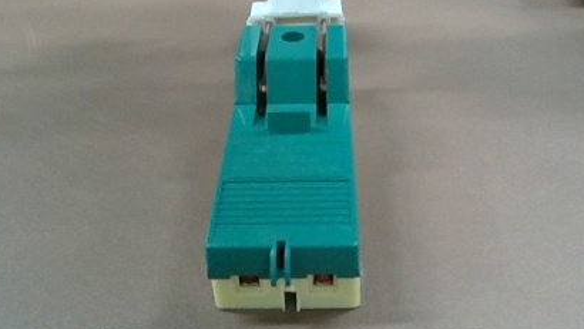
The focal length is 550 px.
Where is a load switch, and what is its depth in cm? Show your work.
Location: (285, 191)
Edges: (224, 149), (352, 144)
Apparent span = sqrt((352 - 224)^2 + (149 - 144)^2) = 128 px
Physical span ≈ 4.2 cm
Distance = focal length * physical span / apparent span = 550 * 4.2 / 128 = 18.0 cm
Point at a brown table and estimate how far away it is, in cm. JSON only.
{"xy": [551, 183], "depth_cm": 21.4}
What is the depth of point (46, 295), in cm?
17.3
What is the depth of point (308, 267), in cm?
15.4
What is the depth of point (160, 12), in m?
0.340
